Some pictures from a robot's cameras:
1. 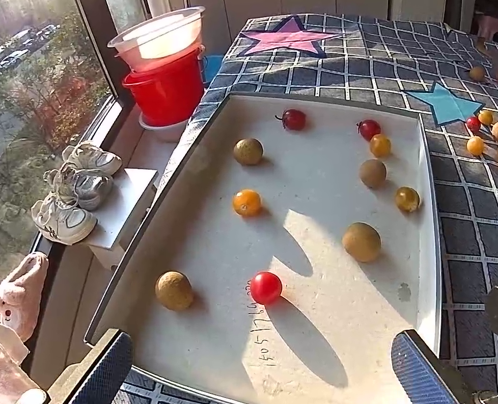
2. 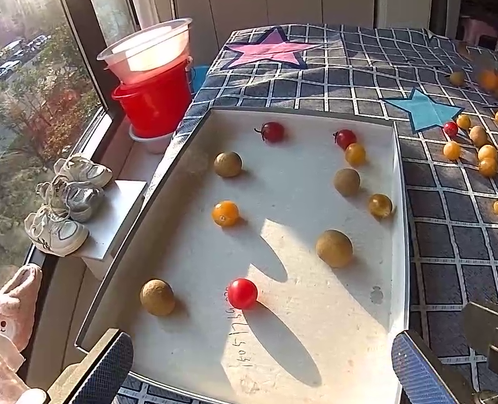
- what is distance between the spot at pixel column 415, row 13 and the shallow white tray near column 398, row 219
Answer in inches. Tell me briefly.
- Roughly 63.6 in.
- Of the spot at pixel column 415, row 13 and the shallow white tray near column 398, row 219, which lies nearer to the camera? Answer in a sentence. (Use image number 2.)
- The shallow white tray near column 398, row 219 is nearer the lens.
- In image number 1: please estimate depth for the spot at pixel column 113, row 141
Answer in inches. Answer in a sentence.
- It's roughly 46.2 in from the lens.
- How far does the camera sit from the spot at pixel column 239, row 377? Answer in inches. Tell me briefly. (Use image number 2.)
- Estimated at 7.1 in.
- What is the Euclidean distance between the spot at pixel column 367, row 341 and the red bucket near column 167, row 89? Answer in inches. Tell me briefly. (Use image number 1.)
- About 45.8 in, straight-line.
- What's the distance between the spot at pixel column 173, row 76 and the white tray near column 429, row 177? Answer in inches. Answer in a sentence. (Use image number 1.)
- That's roughly 42.6 in.
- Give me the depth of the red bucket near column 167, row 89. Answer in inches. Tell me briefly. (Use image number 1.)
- 44.8 in, roughly.
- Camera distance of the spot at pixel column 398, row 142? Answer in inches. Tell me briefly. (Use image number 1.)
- Around 11.8 in.
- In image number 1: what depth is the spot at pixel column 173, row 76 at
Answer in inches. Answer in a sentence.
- It's 43.5 in away.
